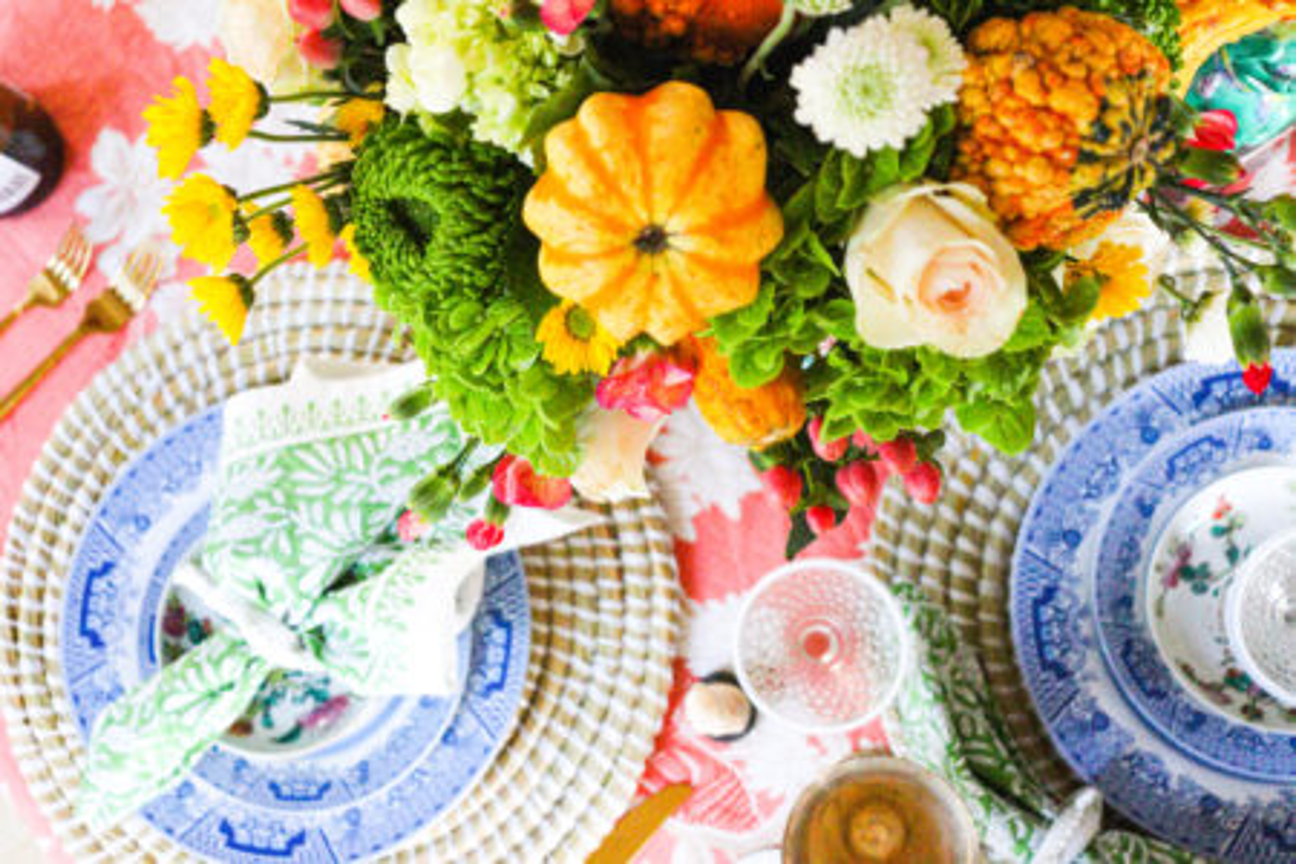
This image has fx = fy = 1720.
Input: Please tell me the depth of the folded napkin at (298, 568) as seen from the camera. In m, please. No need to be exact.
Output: I'd estimate 0.93m.
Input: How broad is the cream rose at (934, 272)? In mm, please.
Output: Somewhere near 65mm.
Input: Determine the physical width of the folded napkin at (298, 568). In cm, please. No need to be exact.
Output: I'd put it at 17cm.
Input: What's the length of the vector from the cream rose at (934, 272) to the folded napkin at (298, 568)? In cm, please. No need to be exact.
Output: That's roughly 46cm.
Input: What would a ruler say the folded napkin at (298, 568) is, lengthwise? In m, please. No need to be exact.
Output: around 0.30m
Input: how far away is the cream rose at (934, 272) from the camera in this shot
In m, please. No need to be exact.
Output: Close to 0.59m.
